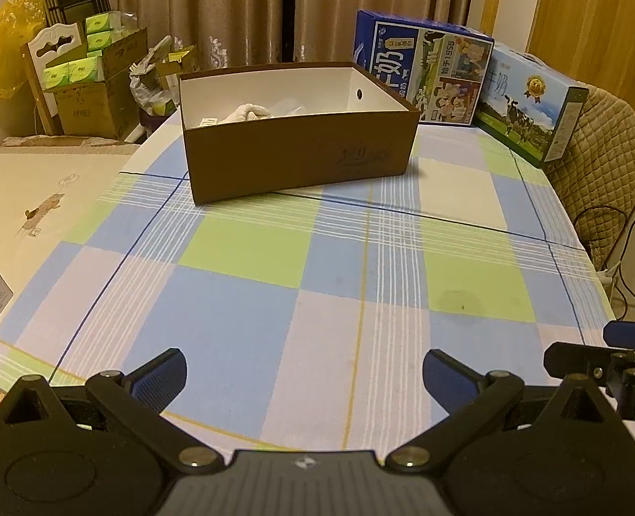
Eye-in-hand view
From the camera, how far is the spot at pixel x=271, y=34? Roughly is fine. Write numbers in words.

One thousand four hundred fifty-eight millimetres.

From the camera, how far is the spot at pixel x=523, y=26? Roughly is fine. Write numbers in words.

Six hundred seventy-eight millimetres.

From the camera, how far is the spot at pixel x=527, y=487? Roughly is fine. Write numbers in words.

Forty-five millimetres.

From the camera, how far is the spot at pixel x=330, y=86? Roughly is fine. Write numbers in words.

Six hundred sixty-nine millimetres.

From the camera, how far is the spot at pixel x=285, y=433? Roughly is fine. Write numbers in words.

Two hundred eighty-three millimetres.

From the camera, how far is the spot at pixel x=522, y=392? Roughly is fine. Write numbers in words.

Eighty-one millimetres.

Please report the distance between the lens and the spot at pixel x=325, y=14. Roughly is fine. Write numbers in words.

One thousand four hundred five millimetres.

What distance separates the spot at pixel x=527, y=487 from the spot at pixel x=523, y=26? Roughly is fine. Write numbers in words.

One thousand twenty-three millimetres.

